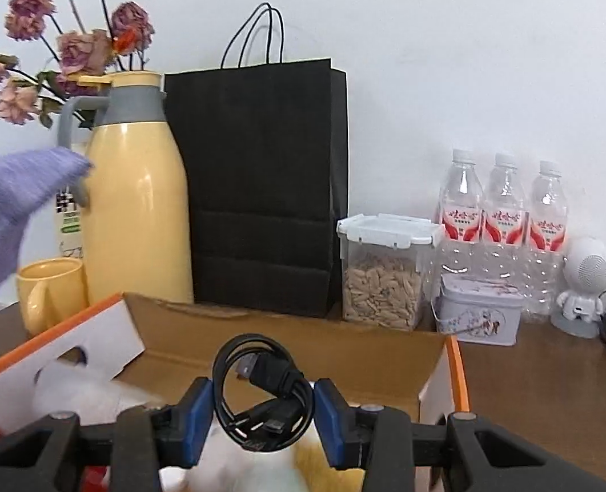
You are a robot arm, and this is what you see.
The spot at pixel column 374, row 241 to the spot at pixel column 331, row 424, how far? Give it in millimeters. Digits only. 391
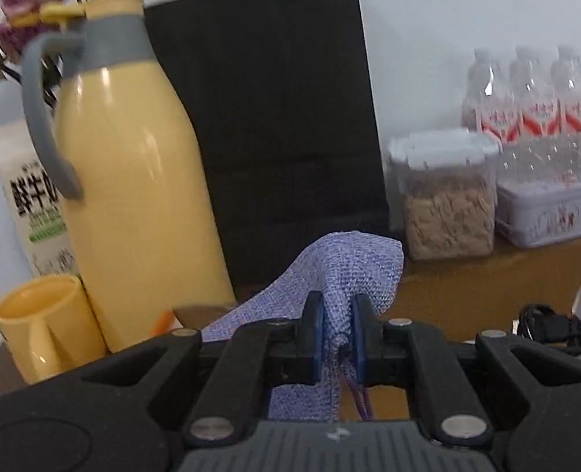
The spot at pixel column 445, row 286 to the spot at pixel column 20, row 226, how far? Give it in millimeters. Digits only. 424
